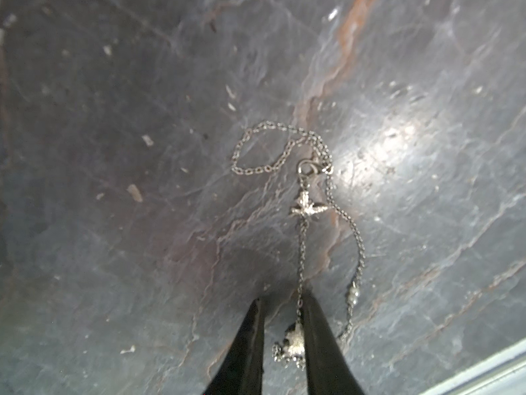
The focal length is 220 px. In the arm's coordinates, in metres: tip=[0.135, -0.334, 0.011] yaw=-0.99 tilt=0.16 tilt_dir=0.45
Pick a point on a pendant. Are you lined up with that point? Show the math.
Pendant: at (289, 352)
Spot straight below the gripper: (282, 313)
Offset right in the picture ≈ 0.003 m
Offset up in the picture ≈ -0.022 m
Picture right, in the arm's axes = (cos(yaw), sin(yaw)) = (cos(-0.99), sin(-0.99)) = (0.549, -0.836)
Picture up, in the arm's axes = (-sin(yaw), cos(yaw)) = (0.836, 0.549)
Move = offset right × picture right + offset up × picture up = 0.003 × (0.549, -0.836) + (-0.022) × (0.836, 0.549) = (-0.017, -0.015) m
Goal = tip + move = (0.135, -0.334) + (-0.017, -0.015) = (0.118, -0.349) m
Length of the move = √((-0.017)² + (-0.015)²) = 0.023 m
Lined up (within 0.02 m)? 0.023 ≥ 0.02, so no
